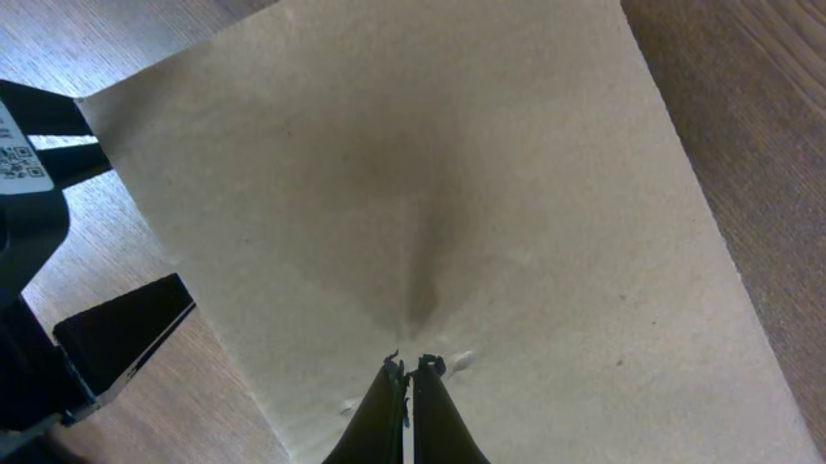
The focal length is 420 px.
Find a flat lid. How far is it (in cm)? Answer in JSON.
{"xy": [426, 192], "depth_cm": 10.9}
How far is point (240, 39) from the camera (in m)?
0.102
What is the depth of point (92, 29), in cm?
24.0
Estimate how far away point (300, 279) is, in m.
0.109
